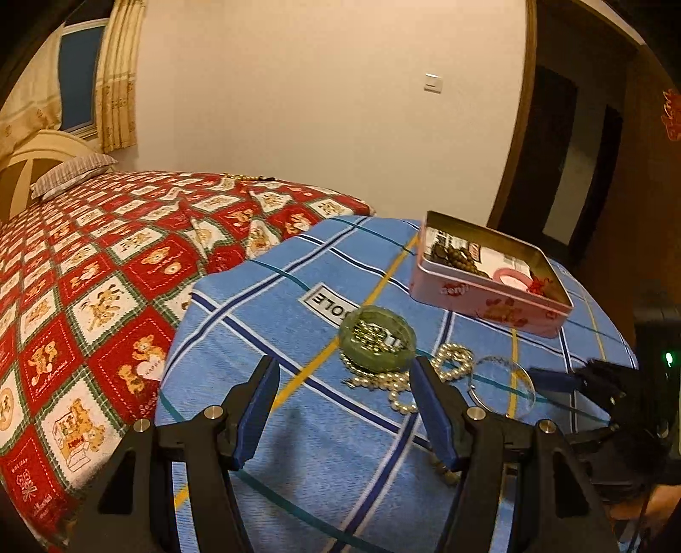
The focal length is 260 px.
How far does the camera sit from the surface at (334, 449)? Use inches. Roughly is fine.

About 5 inches.

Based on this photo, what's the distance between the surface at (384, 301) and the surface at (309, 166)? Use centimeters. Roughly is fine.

About 142 centimeters apart.

